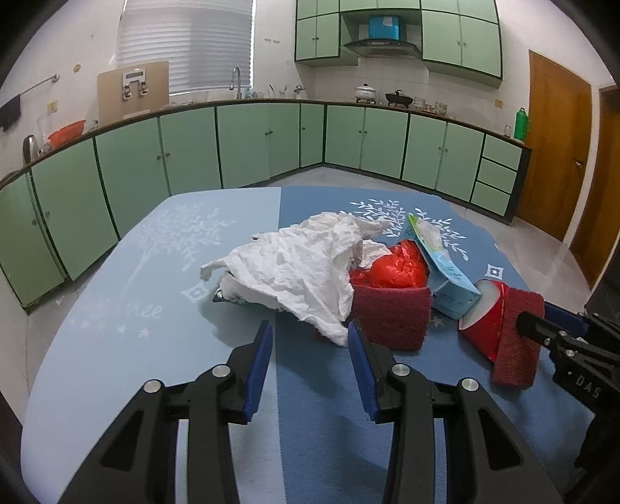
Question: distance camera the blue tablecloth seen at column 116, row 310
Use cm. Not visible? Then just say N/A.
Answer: 17.7 cm

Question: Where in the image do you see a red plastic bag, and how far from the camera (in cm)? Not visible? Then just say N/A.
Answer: column 391, row 268, 18.0 cm

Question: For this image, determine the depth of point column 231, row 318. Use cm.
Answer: 18.6 cm

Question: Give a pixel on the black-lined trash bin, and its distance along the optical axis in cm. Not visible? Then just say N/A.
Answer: N/A

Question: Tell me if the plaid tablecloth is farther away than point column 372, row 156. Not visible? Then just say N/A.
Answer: N/A

